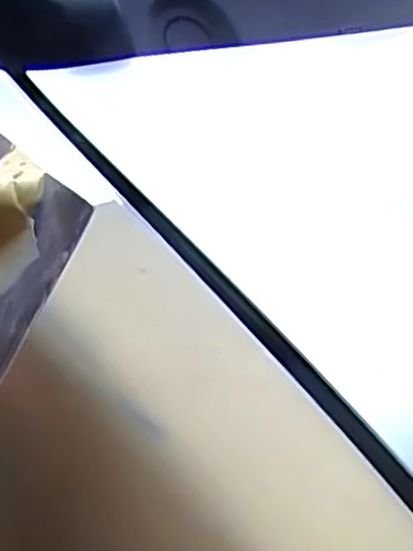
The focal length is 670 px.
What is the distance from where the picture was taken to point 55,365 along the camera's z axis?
249 mm

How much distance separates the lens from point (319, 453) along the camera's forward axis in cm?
22.6

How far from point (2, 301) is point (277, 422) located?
100 mm

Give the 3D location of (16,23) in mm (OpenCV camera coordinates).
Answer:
(-96, -128, 352)

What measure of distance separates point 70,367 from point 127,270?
0.142 feet

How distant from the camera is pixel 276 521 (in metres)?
0.213

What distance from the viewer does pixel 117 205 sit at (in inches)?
11.31

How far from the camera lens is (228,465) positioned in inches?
8.75

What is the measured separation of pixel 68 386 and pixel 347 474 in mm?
104

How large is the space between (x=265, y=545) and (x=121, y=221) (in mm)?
140

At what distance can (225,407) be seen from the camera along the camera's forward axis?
0.759 feet

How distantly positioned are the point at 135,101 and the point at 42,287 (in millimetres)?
242

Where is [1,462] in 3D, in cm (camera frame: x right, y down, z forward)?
(-8.0, 7.4, 27.0)

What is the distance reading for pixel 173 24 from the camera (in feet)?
1.319

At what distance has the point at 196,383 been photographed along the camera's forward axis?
0.235 m

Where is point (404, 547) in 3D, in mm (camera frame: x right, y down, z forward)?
(64, 88, 211)

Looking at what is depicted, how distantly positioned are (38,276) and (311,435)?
108 millimetres

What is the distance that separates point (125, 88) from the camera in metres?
0.382
